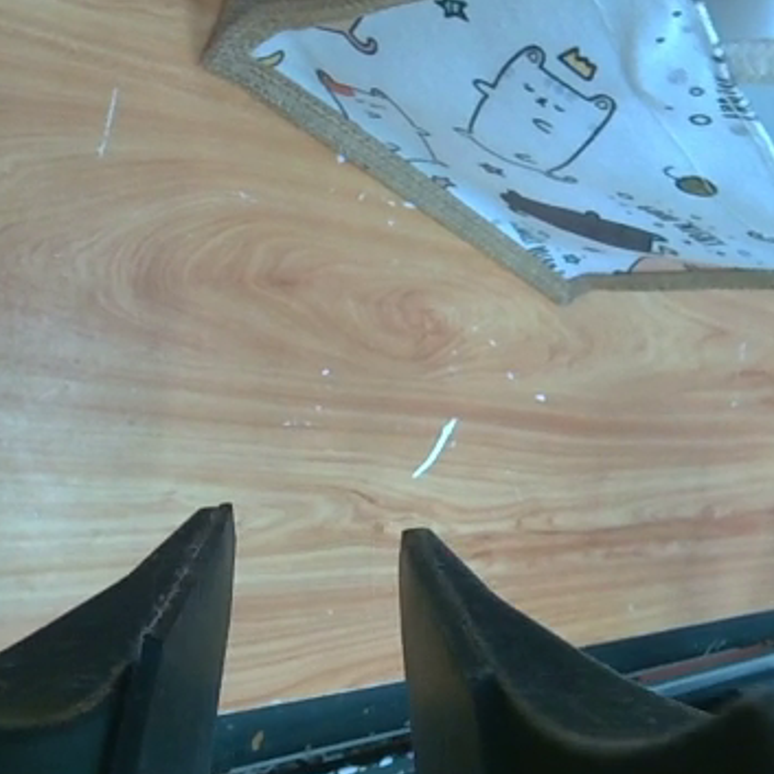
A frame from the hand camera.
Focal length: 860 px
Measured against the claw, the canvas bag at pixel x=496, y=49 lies right.
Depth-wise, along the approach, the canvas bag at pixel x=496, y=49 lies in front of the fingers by 141 mm.
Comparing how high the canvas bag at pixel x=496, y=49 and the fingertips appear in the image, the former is higher.
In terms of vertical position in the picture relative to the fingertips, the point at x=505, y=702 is further down.
